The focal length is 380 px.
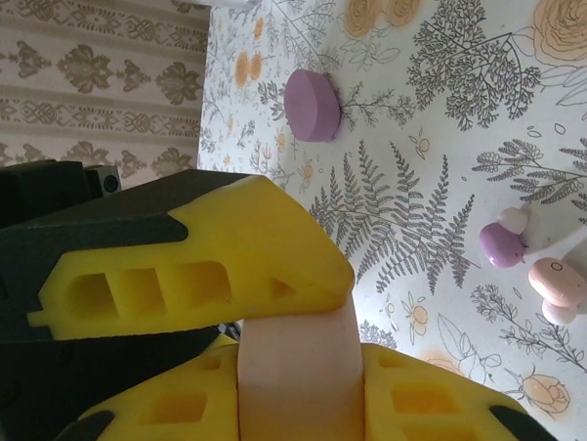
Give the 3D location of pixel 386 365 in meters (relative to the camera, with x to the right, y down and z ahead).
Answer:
(0.019, 0.030, 0.080)

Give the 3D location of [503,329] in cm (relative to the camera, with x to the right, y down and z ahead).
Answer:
(10.2, 5.3, 18.3)

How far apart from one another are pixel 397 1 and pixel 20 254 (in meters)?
0.247

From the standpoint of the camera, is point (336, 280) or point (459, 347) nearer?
point (336, 280)

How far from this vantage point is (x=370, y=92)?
260mm

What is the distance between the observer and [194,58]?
0.630 m

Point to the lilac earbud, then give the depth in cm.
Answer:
(501, 246), 17.0 cm

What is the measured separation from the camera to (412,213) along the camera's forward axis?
0.230 meters

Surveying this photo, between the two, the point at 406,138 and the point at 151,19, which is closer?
the point at 406,138

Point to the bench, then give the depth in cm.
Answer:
(449, 131), 20.6 cm

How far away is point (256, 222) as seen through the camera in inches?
3.13

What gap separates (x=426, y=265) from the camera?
223 mm

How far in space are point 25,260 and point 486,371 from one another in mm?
202

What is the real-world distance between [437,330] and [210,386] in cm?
17.8

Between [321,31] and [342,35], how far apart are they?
0.031 m

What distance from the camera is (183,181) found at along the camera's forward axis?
4.13 inches

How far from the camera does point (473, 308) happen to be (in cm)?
19.7

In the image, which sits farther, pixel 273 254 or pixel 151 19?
pixel 151 19

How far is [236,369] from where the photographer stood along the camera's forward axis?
0.076 metres

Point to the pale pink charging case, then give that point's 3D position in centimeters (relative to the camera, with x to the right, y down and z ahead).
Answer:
(298, 396), at (0.1, 3.3, 7.1)
